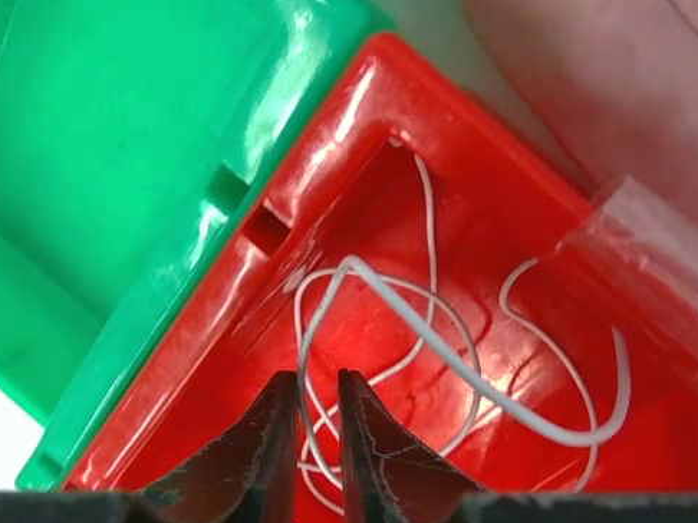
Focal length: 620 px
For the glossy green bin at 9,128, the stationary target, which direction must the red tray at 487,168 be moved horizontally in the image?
left
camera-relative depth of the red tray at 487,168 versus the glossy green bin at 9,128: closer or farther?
closer
